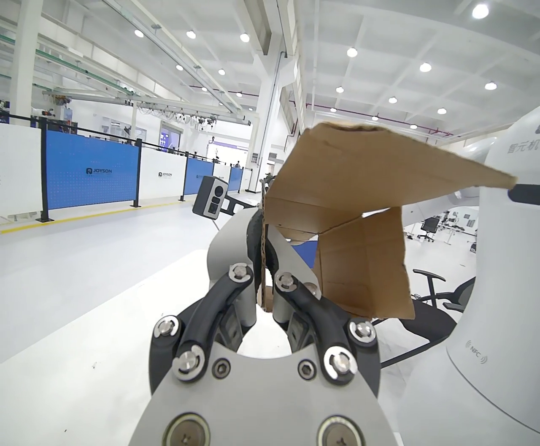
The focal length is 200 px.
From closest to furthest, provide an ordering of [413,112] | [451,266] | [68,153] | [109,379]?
[109,379] < [68,153] < [451,266] < [413,112]

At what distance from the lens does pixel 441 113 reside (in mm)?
5983

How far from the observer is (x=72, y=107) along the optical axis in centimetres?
458.7

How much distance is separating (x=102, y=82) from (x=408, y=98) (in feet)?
29.01

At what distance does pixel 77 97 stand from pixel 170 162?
341.9 cm

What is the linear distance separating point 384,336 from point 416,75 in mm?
6964

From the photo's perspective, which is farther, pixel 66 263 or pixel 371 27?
pixel 371 27

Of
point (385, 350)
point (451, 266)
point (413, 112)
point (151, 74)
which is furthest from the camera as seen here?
point (413, 112)

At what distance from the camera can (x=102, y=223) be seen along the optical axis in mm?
2609

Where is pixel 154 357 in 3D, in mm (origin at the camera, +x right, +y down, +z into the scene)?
(-35, 41, 63)

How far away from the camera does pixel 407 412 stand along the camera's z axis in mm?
340

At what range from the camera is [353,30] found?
458.6 cm

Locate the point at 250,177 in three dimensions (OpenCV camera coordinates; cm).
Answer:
(-41.3, -173.8, 688.6)

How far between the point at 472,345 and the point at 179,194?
4.99 m

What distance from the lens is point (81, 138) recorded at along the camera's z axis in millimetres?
2413

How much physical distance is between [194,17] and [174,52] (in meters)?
1.09

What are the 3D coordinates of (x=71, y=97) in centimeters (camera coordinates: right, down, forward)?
(-473.4, -324.1, 457.9)

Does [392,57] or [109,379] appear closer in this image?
[109,379]

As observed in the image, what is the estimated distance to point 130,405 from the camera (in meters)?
0.31

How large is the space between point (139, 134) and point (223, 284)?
7.31 m

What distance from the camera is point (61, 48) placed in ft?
11.82

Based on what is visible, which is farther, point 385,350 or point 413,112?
point 413,112

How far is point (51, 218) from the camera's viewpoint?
2351mm
